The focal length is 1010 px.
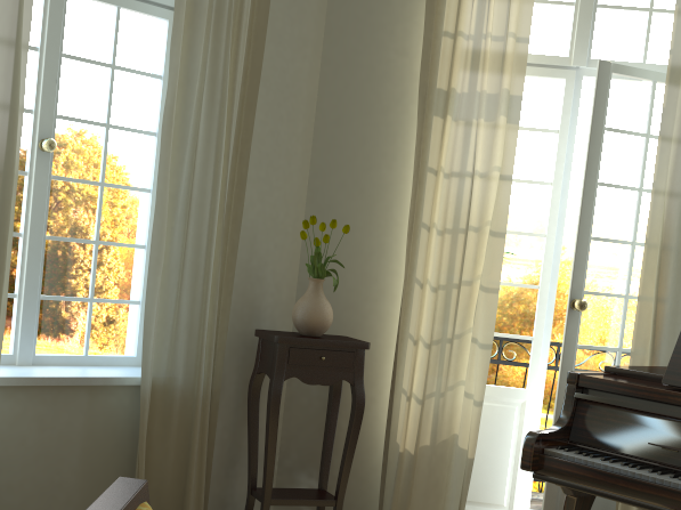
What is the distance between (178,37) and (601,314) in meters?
2.69

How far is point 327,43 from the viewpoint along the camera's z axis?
5515mm

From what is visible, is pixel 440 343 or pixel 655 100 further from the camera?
pixel 655 100

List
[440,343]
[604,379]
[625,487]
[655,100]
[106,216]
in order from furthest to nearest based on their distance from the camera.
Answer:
1. [655,100]
2. [440,343]
3. [106,216]
4. [604,379]
5. [625,487]

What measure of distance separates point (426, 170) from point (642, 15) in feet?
5.08

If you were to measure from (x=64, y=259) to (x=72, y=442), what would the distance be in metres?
0.90

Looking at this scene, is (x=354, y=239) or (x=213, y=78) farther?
(x=354, y=239)

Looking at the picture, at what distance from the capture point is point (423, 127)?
210 inches

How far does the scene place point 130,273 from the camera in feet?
16.8

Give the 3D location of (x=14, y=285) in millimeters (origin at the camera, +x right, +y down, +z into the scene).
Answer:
(-1544, 143, 4676)

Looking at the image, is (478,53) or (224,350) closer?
(224,350)

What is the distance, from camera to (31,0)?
4137 mm

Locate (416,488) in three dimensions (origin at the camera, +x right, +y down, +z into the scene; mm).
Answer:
(403, 1238, 5348)

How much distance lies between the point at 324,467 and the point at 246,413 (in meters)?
0.50

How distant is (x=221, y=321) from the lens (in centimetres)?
496

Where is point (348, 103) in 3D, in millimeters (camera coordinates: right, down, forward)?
(37, -810, 5511)

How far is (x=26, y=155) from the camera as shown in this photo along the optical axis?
4681 mm

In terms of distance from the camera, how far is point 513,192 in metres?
5.82

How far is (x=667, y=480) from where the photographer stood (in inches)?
148

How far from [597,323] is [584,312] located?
0.35ft

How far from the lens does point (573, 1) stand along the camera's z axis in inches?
229

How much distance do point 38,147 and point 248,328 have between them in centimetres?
142

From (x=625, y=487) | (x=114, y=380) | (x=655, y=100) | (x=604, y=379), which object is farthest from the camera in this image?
(x=655, y=100)
